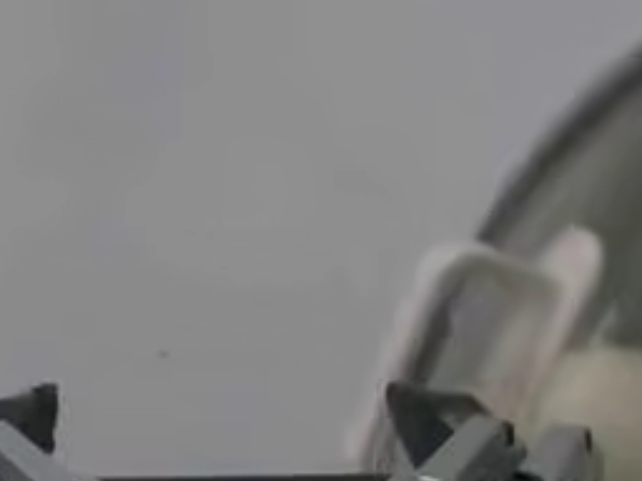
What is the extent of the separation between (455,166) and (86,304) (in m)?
0.26

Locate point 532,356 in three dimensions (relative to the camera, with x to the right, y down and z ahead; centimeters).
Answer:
(8.6, 4.8, 36.4)

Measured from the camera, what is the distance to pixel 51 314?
53.7cm

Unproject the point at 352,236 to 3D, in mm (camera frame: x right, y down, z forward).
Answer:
(19, -3, 570)

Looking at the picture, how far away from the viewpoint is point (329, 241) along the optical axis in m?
0.57

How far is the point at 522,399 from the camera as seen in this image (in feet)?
1.19

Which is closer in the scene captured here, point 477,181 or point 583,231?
point 583,231

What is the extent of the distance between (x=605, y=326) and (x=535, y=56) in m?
0.27

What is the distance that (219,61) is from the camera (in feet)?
1.78

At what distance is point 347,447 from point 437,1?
30.6 cm

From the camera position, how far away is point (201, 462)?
0.56 meters

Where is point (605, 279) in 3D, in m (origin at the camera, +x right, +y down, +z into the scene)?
(0.112, 0.015, 0.355)

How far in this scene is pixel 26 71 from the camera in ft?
1.70

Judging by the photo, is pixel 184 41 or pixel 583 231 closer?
pixel 583 231

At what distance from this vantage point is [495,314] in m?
0.37

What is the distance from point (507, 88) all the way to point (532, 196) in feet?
0.74

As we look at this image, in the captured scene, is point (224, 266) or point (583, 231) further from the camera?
point (224, 266)

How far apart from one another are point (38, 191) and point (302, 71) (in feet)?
0.64

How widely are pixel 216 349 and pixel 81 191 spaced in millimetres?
141

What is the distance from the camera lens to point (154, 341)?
1.813ft

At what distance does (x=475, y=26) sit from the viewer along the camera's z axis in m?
0.57
